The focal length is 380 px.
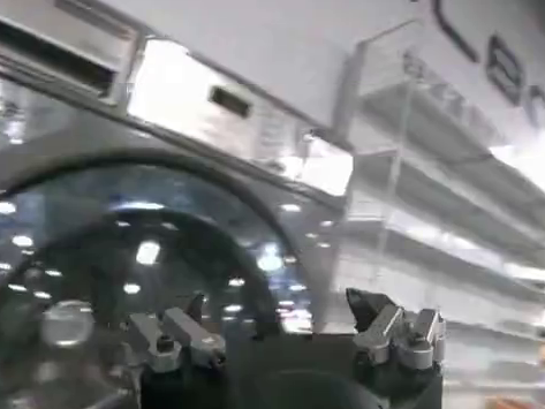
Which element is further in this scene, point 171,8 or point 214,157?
point 171,8

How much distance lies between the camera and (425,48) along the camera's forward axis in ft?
7.95

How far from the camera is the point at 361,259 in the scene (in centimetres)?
185.0

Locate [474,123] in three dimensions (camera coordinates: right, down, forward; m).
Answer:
(1.459, -0.582, 2.798)

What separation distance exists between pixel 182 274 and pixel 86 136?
22.2 cm

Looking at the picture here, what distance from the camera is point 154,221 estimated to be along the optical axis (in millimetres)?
504

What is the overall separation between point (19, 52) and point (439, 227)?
8.252 feet

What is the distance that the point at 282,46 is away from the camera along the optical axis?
5.567 feet

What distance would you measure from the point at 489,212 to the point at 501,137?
112.1 centimetres

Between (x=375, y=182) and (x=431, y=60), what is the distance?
1.11 m

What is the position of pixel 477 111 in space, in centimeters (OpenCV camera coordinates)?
(150.3, -68.2, 283.6)

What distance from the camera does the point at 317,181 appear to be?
66.8cm

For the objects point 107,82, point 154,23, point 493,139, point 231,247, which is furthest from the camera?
point 493,139

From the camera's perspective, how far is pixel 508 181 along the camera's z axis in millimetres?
2572

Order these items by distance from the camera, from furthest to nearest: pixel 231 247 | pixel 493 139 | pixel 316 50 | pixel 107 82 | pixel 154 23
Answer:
pixel 493 139, pixel 316 50, pixel 154 23, pixel 231 247, pixel 107 82

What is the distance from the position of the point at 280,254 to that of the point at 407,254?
166.4 centimetres

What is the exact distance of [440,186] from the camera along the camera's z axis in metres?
1.96

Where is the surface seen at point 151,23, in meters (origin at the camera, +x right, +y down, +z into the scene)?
(-0.428, -0.637, 1.338)

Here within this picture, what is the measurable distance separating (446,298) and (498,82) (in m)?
1.76

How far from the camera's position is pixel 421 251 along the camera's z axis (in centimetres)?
201.7

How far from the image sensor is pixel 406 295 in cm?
228.1

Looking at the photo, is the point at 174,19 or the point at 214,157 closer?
the point at 214,157

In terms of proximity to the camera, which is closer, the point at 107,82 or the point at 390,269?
the point at 107,82
